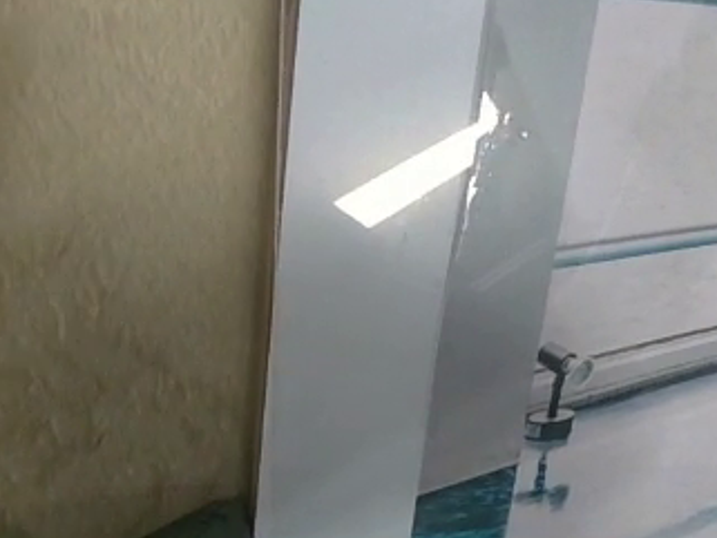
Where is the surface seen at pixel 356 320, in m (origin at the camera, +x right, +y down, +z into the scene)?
(0.000, 0.008, 0.151)

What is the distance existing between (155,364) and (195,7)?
4.9 centimetres

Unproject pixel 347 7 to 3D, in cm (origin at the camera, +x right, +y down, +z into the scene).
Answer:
(-0.1, -3.5, 13.9)

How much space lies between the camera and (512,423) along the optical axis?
0.549 ft

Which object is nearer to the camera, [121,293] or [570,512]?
[121,293]

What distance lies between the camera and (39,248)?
135mm

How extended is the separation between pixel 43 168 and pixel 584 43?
0.261 ft

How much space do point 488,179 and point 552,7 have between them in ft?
0.092

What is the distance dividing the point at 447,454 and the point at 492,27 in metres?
0.070

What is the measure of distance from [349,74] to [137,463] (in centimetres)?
6.4

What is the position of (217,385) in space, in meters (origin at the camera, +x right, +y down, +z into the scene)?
(-0.020, 0.017, 0.148)

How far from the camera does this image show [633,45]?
0.509 ft

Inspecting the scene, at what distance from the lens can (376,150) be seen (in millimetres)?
145

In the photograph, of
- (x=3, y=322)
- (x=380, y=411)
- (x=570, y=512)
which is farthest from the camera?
(x=570, y=512)

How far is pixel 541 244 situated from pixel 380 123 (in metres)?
0.034

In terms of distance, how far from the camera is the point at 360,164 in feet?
0.476

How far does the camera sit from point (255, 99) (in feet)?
0.455

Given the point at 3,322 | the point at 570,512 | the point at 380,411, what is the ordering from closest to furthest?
the point at 3,322
the point at 380,411
the point at 570,512

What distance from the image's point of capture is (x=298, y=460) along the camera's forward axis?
0.508 ft

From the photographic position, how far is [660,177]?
0.536 feet

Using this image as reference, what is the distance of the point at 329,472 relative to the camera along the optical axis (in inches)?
6.18

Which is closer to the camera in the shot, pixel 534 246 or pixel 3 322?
pixel 3 322

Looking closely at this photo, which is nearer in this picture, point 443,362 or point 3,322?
point 3,322
